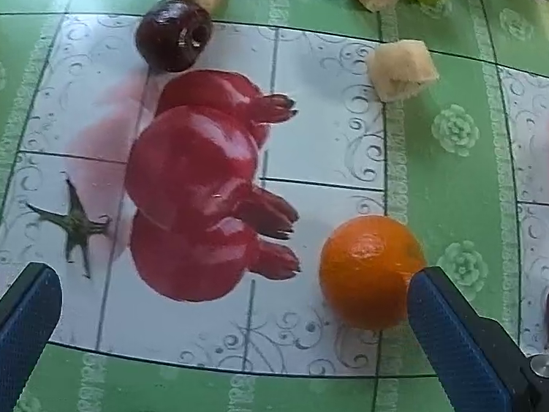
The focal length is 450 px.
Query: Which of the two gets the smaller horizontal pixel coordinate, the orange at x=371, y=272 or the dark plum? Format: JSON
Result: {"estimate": "the dark plum"}
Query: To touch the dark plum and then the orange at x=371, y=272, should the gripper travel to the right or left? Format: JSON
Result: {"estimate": "right"}
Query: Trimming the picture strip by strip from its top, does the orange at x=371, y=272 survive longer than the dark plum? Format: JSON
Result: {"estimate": "yes"}
